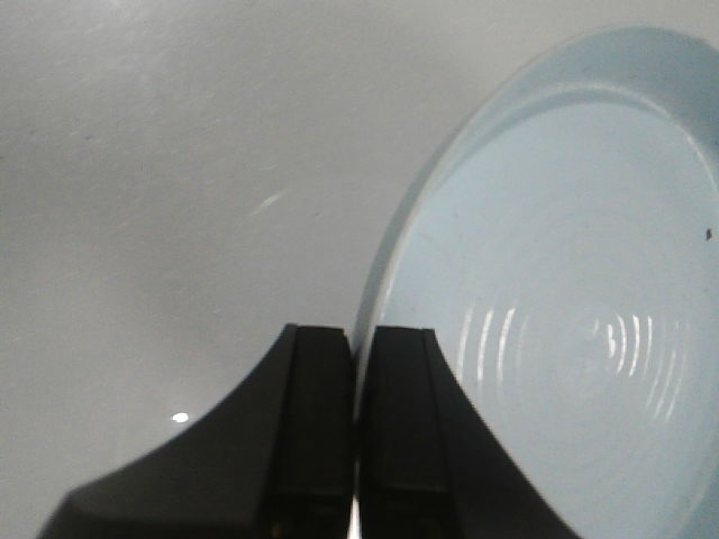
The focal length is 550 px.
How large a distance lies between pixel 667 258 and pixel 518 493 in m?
0.137

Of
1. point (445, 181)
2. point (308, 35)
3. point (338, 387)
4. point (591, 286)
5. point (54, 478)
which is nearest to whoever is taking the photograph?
point (338, 387)

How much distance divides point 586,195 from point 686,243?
0.160ft

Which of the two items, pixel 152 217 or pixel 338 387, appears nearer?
pixel 338 387

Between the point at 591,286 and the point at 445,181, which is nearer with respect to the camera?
the point at 445,181

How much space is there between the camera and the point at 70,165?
0.206 meters

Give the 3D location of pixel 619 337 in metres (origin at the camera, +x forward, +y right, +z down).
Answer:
(0.173, 0.081, 0.029)

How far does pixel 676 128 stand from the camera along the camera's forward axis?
0.176m

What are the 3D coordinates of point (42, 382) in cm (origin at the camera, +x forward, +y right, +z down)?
(20.0, -11.5, 5.0)

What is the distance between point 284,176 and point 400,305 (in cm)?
11.4

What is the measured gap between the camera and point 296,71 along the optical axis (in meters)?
0.238

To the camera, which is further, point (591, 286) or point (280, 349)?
point (591, 286)

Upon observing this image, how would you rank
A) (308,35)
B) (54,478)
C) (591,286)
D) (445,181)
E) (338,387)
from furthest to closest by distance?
(308,35)
(54,478)
(591,286)
(445,181)
(338,387)

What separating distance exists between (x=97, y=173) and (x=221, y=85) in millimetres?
60

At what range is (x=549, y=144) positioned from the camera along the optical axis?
0.155m

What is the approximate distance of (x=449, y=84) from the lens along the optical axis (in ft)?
0.876

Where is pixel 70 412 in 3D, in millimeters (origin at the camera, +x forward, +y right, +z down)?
(203, -106, 61)

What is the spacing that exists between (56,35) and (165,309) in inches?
4.30

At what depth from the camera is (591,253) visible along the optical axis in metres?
0.165

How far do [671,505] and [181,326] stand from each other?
0.623 ft

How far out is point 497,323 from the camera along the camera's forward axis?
0.154m

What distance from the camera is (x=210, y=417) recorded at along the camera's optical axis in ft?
0.270

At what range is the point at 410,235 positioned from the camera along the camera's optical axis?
0.456 ft
